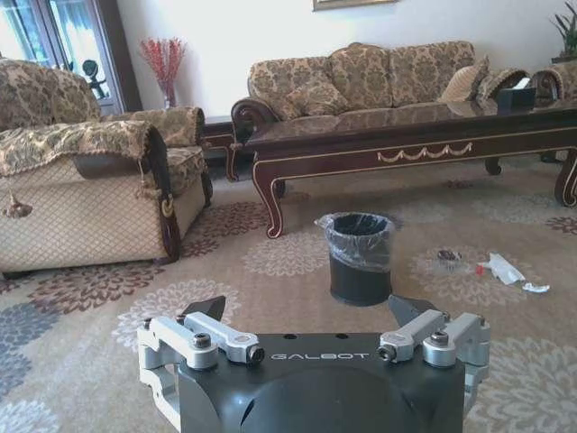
Prompt: What is the depth value of point (518, 109)?
(1) 1.04m
(2) 1.70m
Response: 2

Prompt: What is the depth value of the trash bin near (359, 257)?
(1) 0.78m
(2) 0.53m
(3) 1.16m
Response: 3

Prompt: What is the depth value of point (294, 13)?
(1) 17.09m
(2) 3.32m
(3) 9.89m
(4) 5.73m
Response: 2

Prompt: What is the depth value of point (236, 170)?
(1) 3.32m
(2) 6.22m
(3) 1.77m
(4) 11.65m
Response: 1

Prompt: What is the depth value of point (380, 18)?
(1) 1.67m
(2) 3.34m
(3) 0.84m
(4) 6.67m
Response: 2

Prompt: What is the depth value of point (417, 174)?
(1) 1.54m
(2) 2.68m
(3) 0.88m
(4) 0.51m
Response: 2

